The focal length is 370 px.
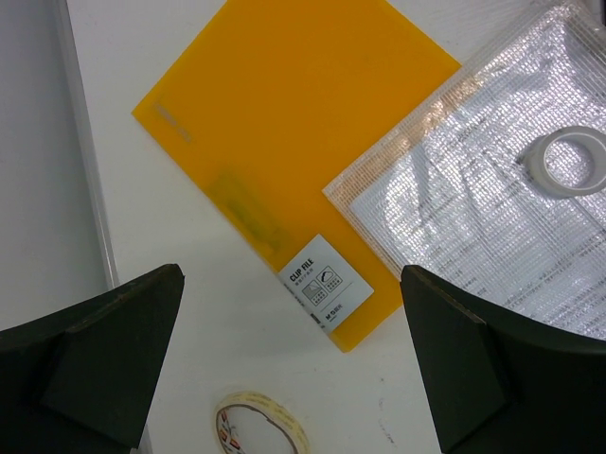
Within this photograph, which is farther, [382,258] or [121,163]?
[121,163]

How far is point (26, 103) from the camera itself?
0.444 meters

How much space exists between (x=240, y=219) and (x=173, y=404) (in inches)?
8.44

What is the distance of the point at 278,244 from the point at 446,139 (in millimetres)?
171

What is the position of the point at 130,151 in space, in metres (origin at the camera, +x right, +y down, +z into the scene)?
(-0.187, -0.086, 0.392)

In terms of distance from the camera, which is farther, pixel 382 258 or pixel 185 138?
pixel 185 138

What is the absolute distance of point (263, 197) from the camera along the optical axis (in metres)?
0.349

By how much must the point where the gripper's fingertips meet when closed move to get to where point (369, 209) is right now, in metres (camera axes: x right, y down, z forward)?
(0.061, -0.036, 0.170)

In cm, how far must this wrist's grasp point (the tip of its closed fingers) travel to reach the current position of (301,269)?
18.5

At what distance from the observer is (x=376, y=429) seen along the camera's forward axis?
1.087ft

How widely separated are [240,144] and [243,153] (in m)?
0.010

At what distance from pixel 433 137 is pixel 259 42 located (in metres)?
0.184

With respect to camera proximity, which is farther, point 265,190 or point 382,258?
point 265,190

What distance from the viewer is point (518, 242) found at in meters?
0.291

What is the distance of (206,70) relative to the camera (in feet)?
1.186

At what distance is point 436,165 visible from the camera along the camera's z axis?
12.00 inches

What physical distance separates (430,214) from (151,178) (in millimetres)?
280

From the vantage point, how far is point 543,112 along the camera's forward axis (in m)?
0.283

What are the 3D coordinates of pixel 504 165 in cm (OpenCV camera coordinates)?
(15.7, -5.2, 29.1)

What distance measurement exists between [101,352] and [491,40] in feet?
1.104

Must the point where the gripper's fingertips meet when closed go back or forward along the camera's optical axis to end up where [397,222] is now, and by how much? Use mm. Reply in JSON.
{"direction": "forward", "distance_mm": 165}

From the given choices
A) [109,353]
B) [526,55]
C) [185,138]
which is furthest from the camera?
[185,138]

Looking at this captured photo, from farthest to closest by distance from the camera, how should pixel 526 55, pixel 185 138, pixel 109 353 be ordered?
1. pixel 185 138
2. pixel 526 55
3. pixel 109 353

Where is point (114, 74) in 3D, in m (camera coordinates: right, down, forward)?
(-0.207, -0.171, 0.395)

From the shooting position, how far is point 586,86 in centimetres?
27.4

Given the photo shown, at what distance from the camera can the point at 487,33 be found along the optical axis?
0.293 metres

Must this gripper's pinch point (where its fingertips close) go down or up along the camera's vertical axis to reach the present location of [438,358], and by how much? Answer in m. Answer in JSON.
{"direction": "down", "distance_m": 0.022}
